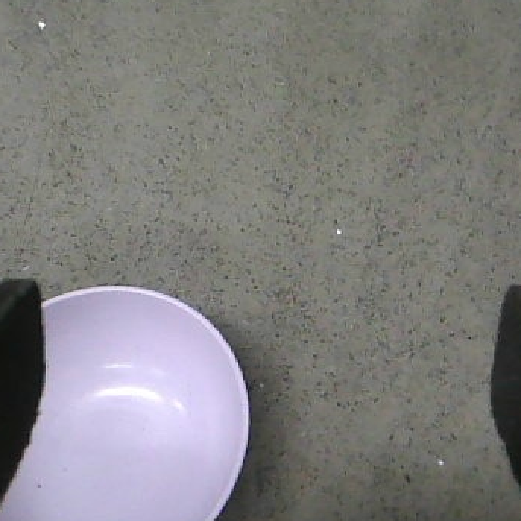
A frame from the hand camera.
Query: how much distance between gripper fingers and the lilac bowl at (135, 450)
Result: 285 mm.
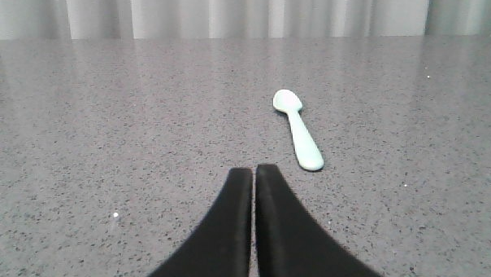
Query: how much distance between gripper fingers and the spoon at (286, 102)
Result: 344 mm.
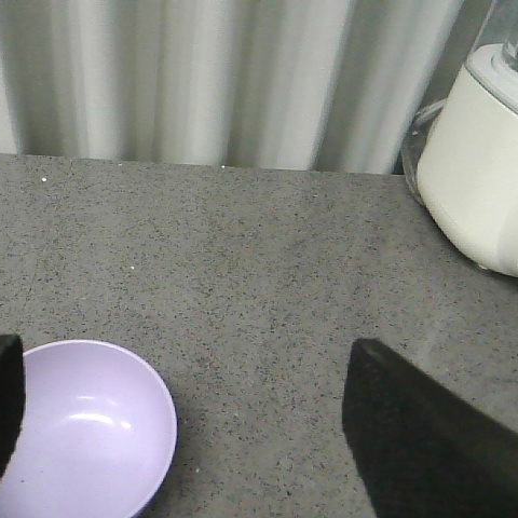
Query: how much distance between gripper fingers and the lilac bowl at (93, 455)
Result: 282 mm.
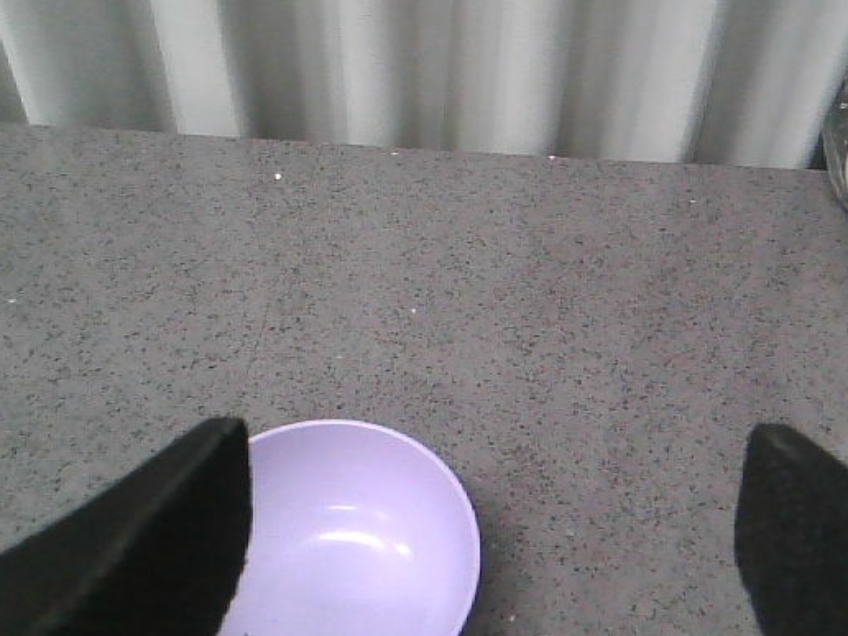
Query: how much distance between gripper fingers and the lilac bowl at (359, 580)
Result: 284 mm.
